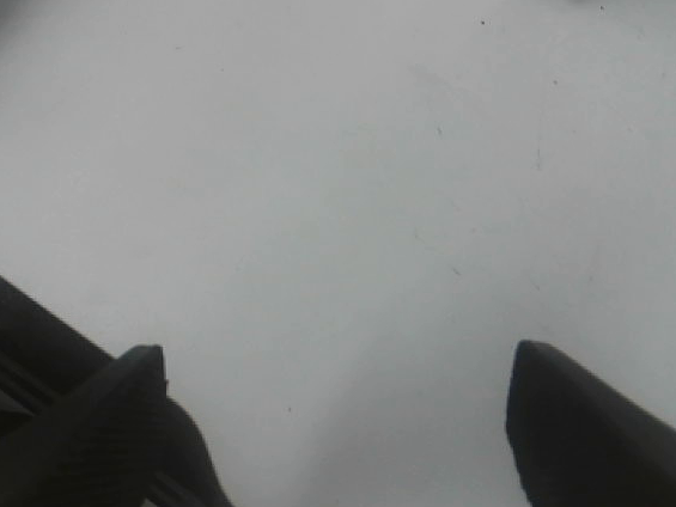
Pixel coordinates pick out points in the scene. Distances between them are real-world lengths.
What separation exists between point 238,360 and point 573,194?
0.207 meters

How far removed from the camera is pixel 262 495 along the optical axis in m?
0.303

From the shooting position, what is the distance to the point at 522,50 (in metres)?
0.355

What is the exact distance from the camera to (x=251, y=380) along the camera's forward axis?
0.312 meters

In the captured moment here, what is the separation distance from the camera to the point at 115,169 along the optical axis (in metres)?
0.328

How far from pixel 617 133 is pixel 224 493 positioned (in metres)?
0.293

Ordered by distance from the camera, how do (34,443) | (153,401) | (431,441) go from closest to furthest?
(34,443) < (153,401) < (431,441)

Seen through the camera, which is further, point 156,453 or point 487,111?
point 487,111

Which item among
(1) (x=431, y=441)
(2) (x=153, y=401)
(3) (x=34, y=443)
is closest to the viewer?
(3) (x=34, y=443)

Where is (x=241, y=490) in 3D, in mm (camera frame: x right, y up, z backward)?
(-48, -117, -303)

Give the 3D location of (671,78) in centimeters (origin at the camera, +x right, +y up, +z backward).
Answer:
(20.0, 10.5, -35.8)

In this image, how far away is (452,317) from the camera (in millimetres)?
322

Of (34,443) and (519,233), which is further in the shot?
(519,233)

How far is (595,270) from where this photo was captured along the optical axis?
1.090 feet

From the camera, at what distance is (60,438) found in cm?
8.3

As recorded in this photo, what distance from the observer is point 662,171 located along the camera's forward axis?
346 mm

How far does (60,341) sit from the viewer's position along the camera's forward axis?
0.308 m

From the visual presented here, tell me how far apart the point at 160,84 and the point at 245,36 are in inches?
2.22

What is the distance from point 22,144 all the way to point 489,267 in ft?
0.867

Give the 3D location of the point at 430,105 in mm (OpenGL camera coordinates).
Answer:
(53, 86, -344)

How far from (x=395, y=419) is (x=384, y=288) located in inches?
2.64

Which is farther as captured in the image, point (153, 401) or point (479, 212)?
point (479, 212)

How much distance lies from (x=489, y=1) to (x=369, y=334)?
0.214m
